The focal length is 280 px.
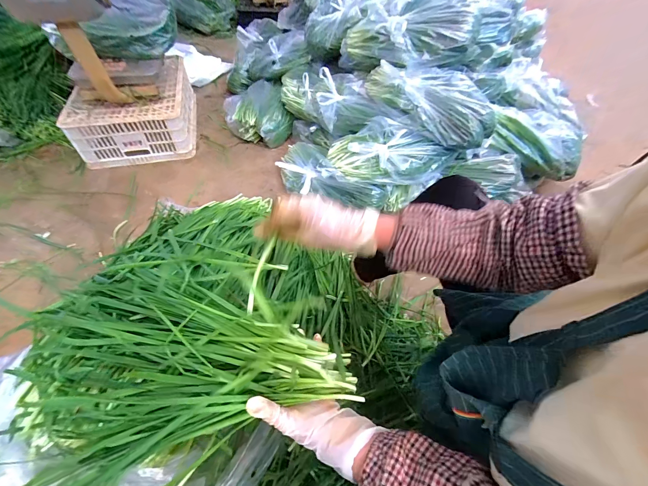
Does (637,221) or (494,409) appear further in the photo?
(494,409)

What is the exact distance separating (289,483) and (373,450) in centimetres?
36.1

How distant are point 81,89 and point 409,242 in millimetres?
1364

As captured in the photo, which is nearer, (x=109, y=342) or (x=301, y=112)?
(x=109, y=342)

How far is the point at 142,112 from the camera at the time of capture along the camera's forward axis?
3.540 ft

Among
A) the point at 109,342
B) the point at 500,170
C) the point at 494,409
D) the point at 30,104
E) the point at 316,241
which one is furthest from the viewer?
the point at 30,104

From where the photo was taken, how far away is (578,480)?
0.173 metres

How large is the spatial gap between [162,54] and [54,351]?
1.232m

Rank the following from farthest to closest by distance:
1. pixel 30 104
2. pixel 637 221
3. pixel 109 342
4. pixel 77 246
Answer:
pixel 30 104
pixel 77 246
pixel 109 342
pixel 637 221

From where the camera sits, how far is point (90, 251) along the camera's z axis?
34.96 inches

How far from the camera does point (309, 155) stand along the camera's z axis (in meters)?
1.035

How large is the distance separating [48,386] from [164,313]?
0.149 metres

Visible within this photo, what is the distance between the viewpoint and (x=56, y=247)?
2.916ft

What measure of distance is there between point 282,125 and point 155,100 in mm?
507

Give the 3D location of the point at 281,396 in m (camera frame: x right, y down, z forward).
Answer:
(-0.053, 0.191, 0.348)

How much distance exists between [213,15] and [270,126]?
58.43 inches

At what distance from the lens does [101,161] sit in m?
1.105

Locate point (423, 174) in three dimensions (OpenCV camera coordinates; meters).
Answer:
(0.351, -0.240, 0.984)

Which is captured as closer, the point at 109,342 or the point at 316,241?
the point at 316,241

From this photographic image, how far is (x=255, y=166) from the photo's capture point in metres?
1.178

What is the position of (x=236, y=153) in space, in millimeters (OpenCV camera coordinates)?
(-381, -390, 1222)

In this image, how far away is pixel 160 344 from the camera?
38.6 centimetres

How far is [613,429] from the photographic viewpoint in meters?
0.166
